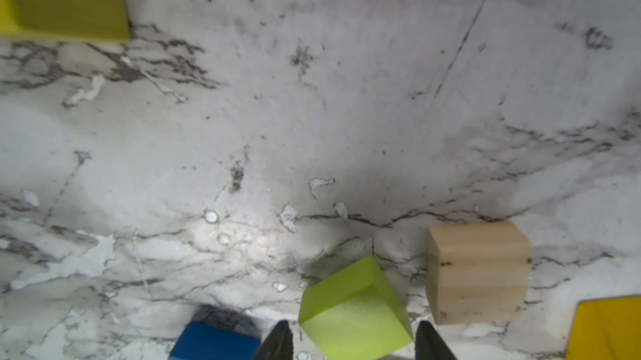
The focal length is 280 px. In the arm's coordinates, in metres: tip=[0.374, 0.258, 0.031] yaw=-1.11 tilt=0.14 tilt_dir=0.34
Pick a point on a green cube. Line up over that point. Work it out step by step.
Green cube: at (356, 318)
Going straight down, the gripper lands at: (352, 337)
Gap right in the picture ≈ 0.001 m
Gap up in the picture ≈ 0.007 m
Picture right, in the arm's axes = (cos(yaw), sin(yaw)) = (cos(-1.11), sin(-1.11)) = (0.445, -0.896)
Picture up, in the arm's axes = (-sin(yaw), cos(yaw)) = (0.896, 0.445)
Move = gap right * picture right + gap up * picture up = 0.001 * (0.445, -0.896) + 0.007 * (0.896, 0.445) = (0.007, 0.002) m
New position = tip + move = (0.374, 0.258) + (0.007, 0.002) = (0.381, 0.260) m
Length of the move = sqrt(0.007^2 + 0.002^2) = 0.007 m
Already lined up (within 0.02 m)? 0.007 < 0.02, so yes
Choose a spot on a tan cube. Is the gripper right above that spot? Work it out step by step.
Tan cube: at (479, 272)
Going straight down, the gripper lands at: (352, 337)
Gap right in the picture ≈ 0.041 m
Gap up in the picture ≈ 0.023 m
Picture right, in the arm's axes = (cos(yaw), sin(yaw)) = (cos(-1.11), sin(-1.11)) = (0.445, -0.896)
Picture up, in the arm's axes = (-sin(yaw), cos(yaw)) = (0.896, 0.445)
Move = gap right * picture right + gap up * picture up = 0.041 * (0.445, -0.896) + 0.023 * (0.896, 0.445) = (0.039, -0.027) m
New position = tip + move = (0.374, 0.258) + (0.039, -0.027) = (0.413, 0.231) m
Length of the move = sqrt(0.039^2 + (-0.027)^2) = 0.047 m
Lined up (within 0.02 m)? 0.047 >= 0.02, so no
